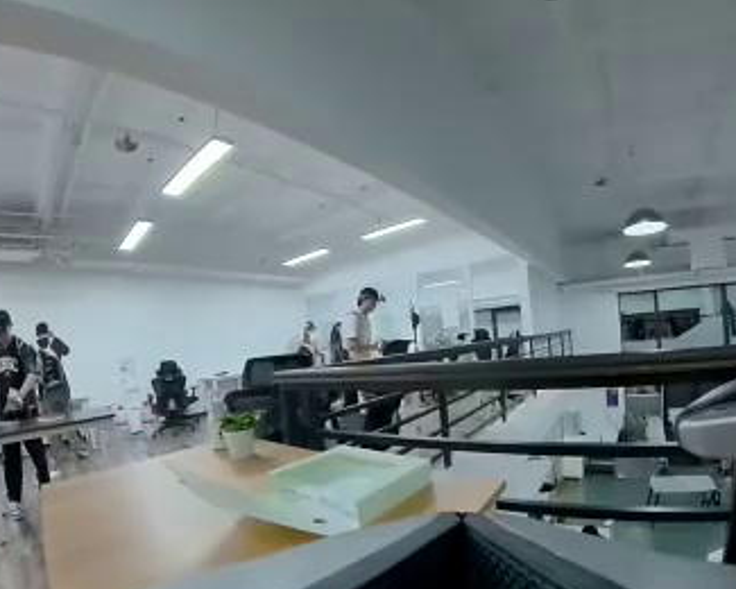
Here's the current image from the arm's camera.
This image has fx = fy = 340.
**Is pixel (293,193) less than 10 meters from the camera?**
yes

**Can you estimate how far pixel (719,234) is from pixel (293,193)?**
7.78 meters

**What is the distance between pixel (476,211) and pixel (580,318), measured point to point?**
4.52 meters

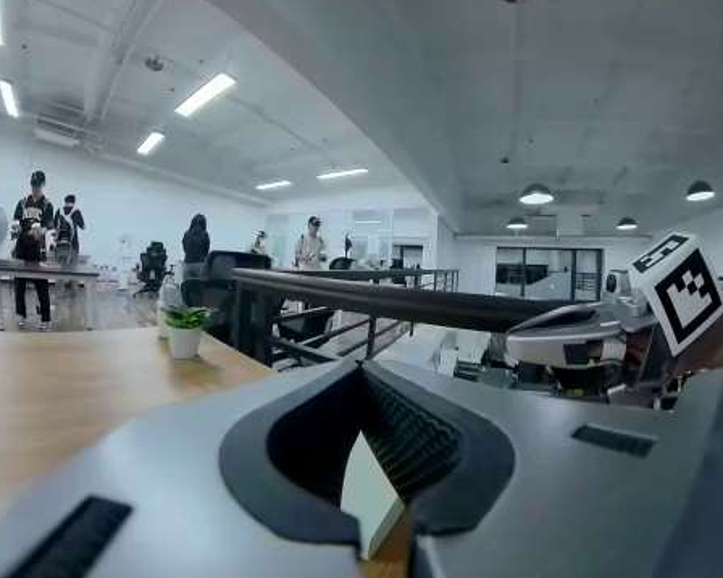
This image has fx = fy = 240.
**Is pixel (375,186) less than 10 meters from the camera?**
yes

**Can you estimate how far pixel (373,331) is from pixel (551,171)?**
5.86 meters

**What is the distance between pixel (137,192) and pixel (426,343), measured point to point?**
6.38 meters

